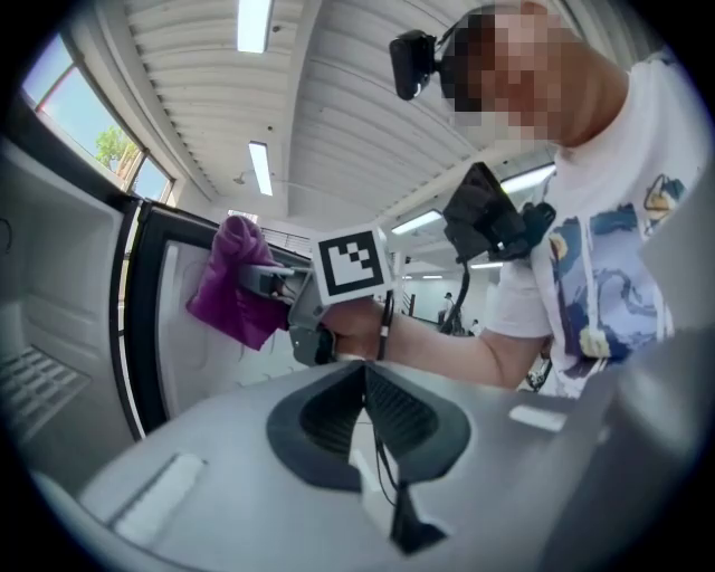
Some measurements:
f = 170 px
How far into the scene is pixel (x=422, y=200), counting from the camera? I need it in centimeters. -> roughly 228.6 centimeters
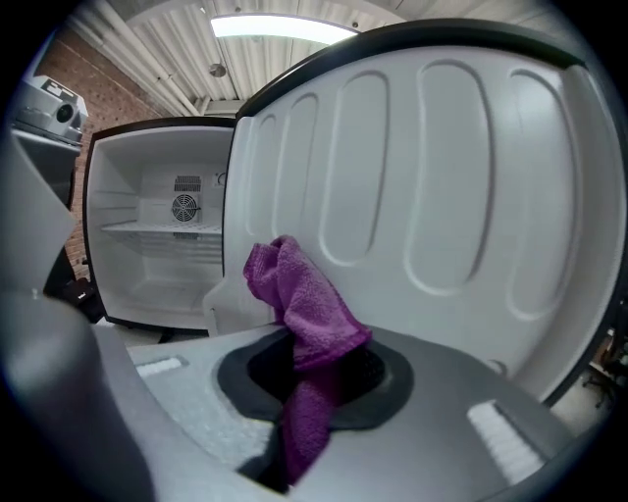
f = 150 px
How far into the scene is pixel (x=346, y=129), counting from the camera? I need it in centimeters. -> roughly 8.5 centimeters
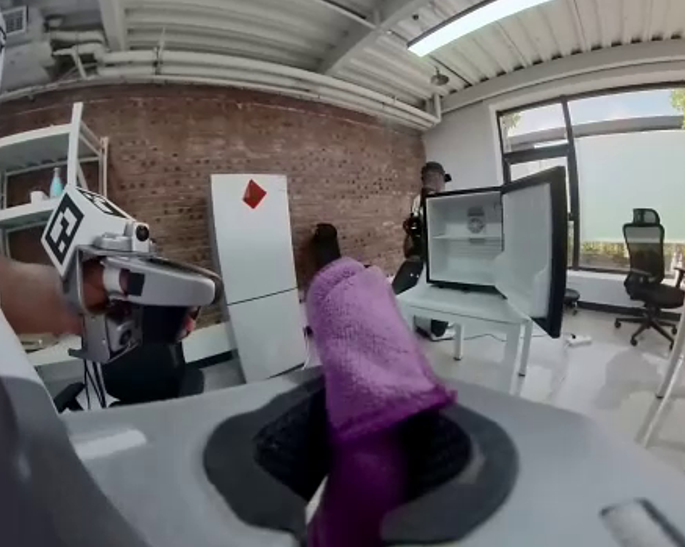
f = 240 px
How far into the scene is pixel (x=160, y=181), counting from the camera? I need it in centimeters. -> roughly 149.8 centimeters
